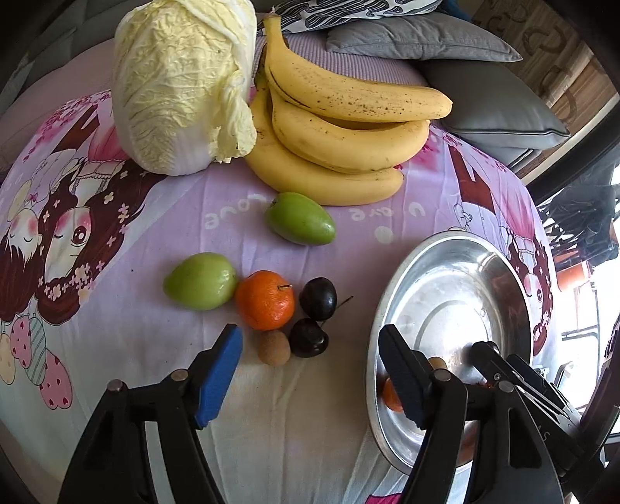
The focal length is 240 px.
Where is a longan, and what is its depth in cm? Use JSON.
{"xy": [274, 348], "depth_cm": 15.2}
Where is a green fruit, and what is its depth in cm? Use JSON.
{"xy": [200, 280], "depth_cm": 14.2}
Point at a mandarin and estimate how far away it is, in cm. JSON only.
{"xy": [264, 299], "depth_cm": 14.7}
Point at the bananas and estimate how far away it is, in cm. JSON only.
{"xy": [340, 132], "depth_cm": 16.4}
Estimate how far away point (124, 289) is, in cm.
15.3
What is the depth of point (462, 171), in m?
0.280
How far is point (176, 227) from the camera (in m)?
0.176
